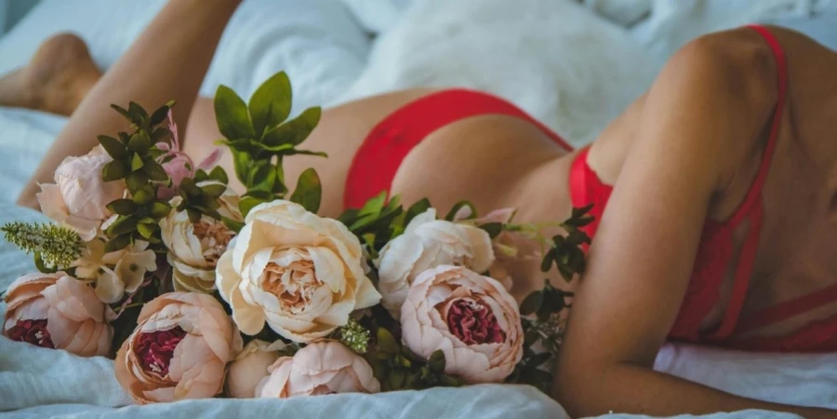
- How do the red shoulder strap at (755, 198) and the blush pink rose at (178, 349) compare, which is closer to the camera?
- The blush pink rose
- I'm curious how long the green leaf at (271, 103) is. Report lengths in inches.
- About 2.2 inches
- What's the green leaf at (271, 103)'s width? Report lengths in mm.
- About 31 millimetres
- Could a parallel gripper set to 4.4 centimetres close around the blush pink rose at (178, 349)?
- No
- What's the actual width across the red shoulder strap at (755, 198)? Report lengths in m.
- About 0.013 metres
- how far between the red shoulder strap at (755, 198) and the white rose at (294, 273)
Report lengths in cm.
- About 50.3 centimetres
